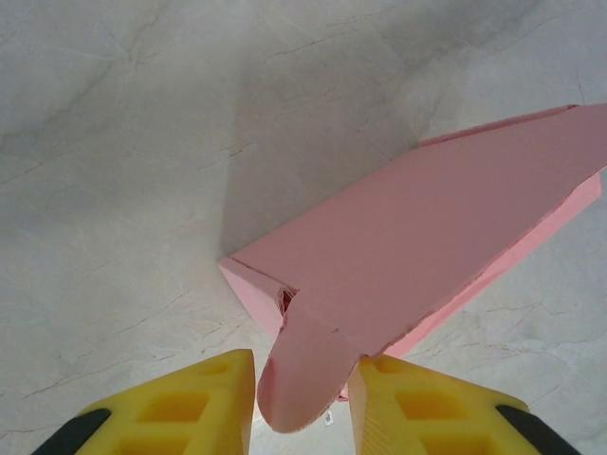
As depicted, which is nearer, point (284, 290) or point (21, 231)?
point (284, 290)

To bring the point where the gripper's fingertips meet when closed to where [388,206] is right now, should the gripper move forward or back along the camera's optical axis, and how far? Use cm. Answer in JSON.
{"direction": "forward", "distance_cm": 6.5}

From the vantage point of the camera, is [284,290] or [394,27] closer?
[284,290]

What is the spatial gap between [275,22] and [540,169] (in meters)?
0.169

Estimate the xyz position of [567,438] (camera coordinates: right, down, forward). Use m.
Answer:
(0.217, 0.169, 0.297)

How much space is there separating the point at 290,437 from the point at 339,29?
9.90 inches

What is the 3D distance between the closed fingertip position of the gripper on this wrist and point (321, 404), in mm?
10

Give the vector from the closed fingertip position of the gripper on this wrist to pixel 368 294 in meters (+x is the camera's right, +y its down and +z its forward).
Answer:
(0.018, -0.018, 0.006)

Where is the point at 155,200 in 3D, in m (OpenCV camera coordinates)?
(-0.075, -0.015, 0.195)

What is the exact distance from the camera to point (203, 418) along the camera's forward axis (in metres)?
0.061

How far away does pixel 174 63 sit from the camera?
0.200m

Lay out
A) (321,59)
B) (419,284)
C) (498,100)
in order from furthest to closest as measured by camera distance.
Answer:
(498,100)
(321,59)
(419,284)

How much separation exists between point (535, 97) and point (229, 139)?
247mm

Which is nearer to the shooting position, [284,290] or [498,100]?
[284,290]

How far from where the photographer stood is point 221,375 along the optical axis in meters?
0.075

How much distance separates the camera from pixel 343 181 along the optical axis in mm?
233

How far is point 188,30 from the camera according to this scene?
20.3 centimetres

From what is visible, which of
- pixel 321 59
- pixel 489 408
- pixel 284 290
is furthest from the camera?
pixel 321 59

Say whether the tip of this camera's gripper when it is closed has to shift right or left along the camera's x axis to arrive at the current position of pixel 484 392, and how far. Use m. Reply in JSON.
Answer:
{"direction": "right", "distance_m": 0.033}

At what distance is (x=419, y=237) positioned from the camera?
0.381 ft

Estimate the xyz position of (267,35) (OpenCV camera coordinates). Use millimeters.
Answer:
(-18, -114, 218)

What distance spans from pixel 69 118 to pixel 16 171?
0.114 feet

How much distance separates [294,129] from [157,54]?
0.276ft

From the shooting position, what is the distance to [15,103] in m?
0.175

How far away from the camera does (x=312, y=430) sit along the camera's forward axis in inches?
8.77

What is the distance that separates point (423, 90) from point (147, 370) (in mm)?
244

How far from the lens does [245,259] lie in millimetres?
182
